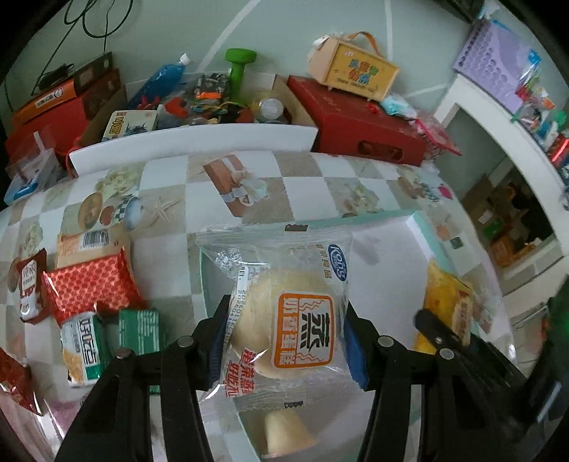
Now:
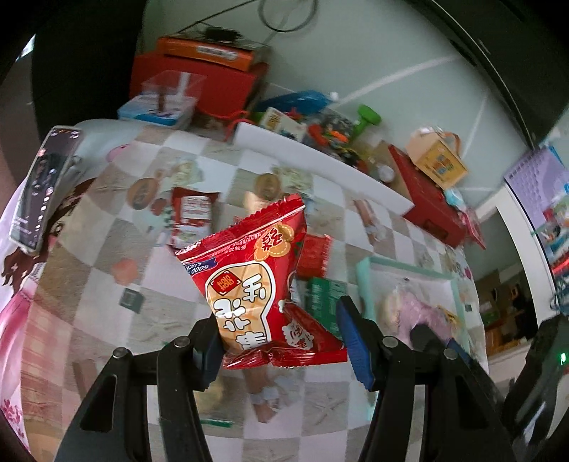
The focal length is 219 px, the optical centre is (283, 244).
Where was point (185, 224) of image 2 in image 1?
[24, 296]
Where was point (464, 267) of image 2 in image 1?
[438, 186]
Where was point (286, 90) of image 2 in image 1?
[143, 81]
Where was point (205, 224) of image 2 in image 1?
[33, 290]
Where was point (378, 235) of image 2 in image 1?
[251, 197]
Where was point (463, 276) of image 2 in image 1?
[436, 199]
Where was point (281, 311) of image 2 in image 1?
moved
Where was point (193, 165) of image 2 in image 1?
[37, 226]
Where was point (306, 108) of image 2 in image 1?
[161, 88]
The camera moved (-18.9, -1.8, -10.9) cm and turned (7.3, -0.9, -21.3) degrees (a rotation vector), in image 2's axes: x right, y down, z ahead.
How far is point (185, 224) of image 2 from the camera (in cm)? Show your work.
Match in image 1: (24, 296)
Lens distortion: too large to triangulate
Estimated depth ≈ 21.1 cm
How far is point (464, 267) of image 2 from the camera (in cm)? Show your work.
Match in image 1: (438, 186)
Lens distortion: too large to triangulate
Estimated depth ≈ 50.6 cm
